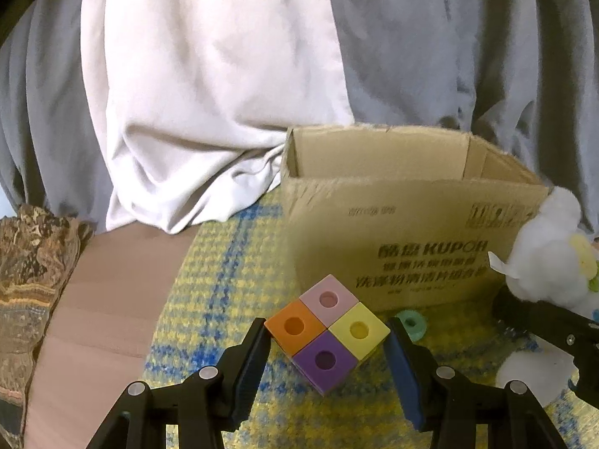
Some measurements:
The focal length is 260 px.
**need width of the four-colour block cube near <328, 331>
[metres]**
approx. 0.040 meters

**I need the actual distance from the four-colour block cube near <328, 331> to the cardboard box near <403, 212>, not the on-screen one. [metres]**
approx. 0.105 meters

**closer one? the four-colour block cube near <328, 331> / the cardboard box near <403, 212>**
the four-colour block cube

